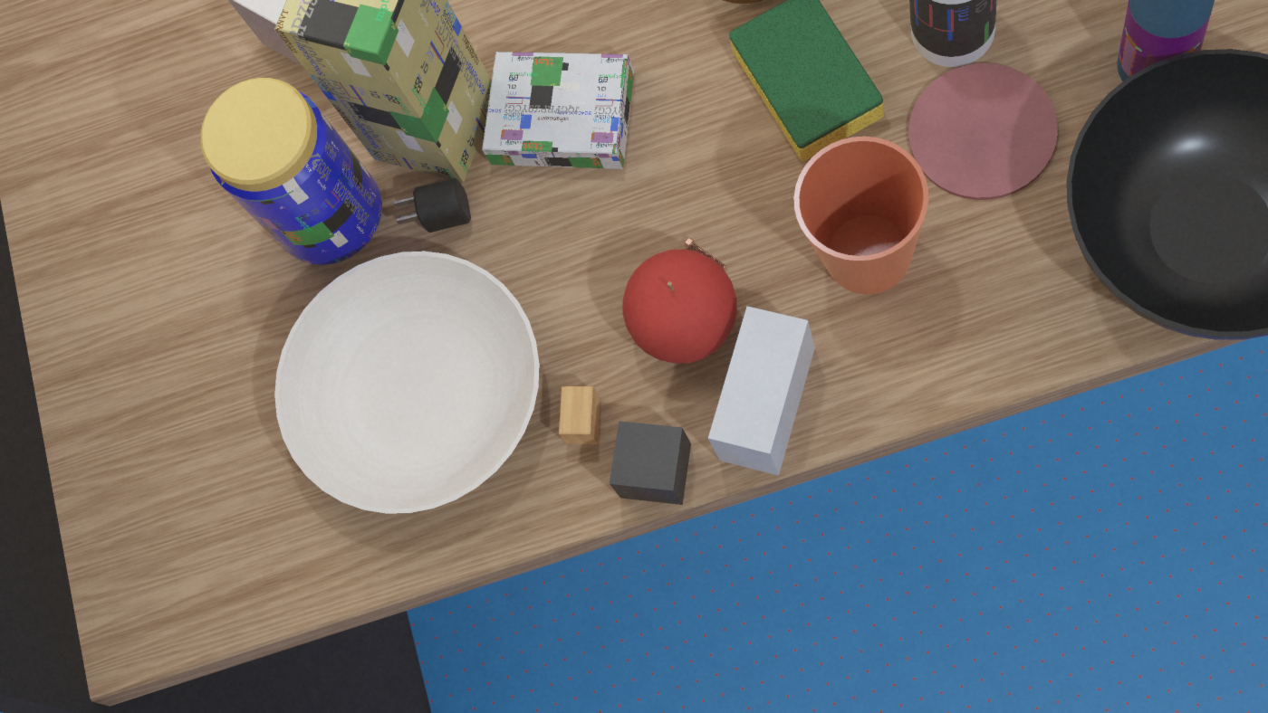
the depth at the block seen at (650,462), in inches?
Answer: 43.0 in
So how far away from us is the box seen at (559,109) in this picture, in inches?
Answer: 46.8 in
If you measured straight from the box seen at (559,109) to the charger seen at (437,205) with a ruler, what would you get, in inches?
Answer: 4.0 in
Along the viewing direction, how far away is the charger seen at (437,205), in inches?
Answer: 46.3 in
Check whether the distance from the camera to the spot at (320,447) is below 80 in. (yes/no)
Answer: Yes
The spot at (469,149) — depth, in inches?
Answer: 47.5 in
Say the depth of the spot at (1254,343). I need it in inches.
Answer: 77.5 in
